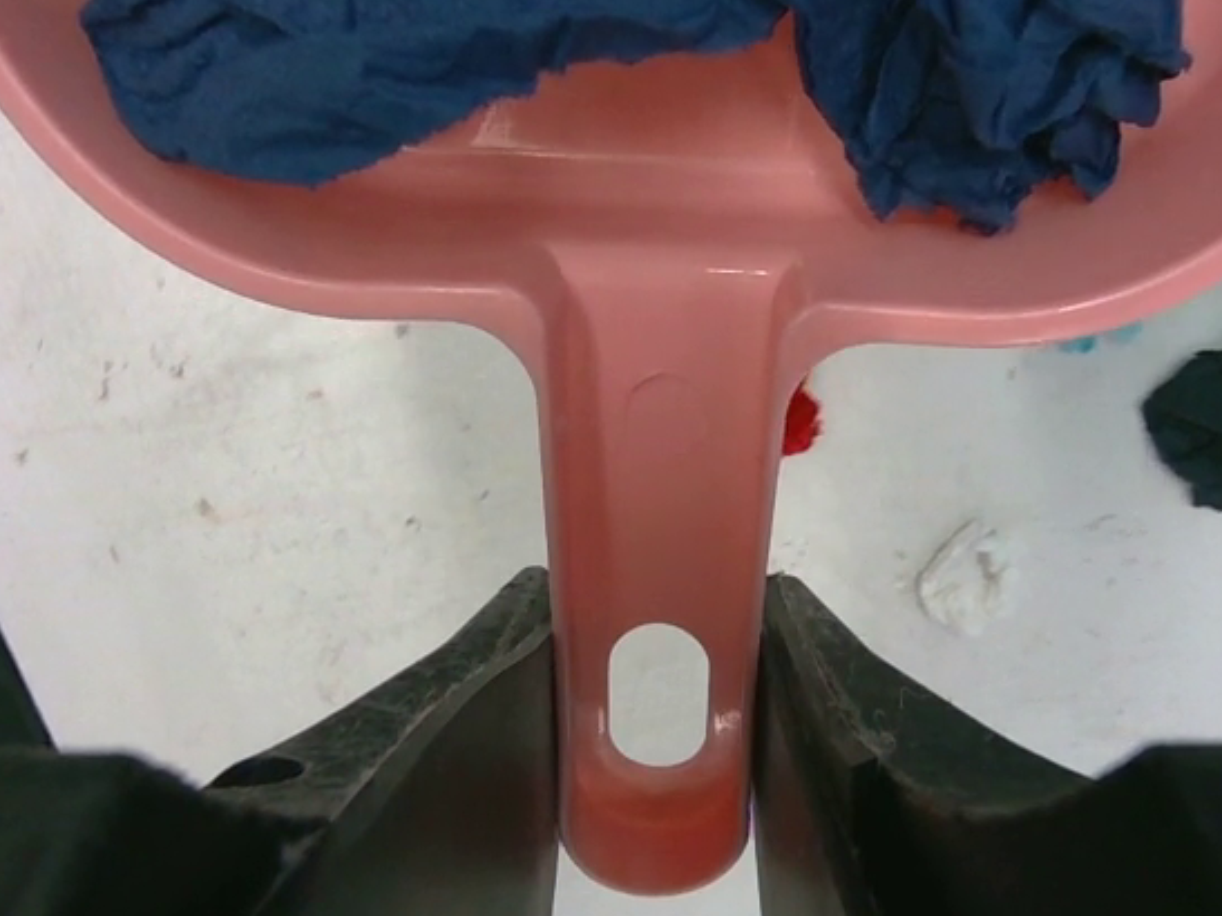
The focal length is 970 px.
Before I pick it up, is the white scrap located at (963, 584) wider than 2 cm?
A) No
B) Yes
B
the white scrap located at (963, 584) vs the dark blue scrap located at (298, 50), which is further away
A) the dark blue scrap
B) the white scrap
B
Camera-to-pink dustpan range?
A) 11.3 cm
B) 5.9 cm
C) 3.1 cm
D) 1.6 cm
A
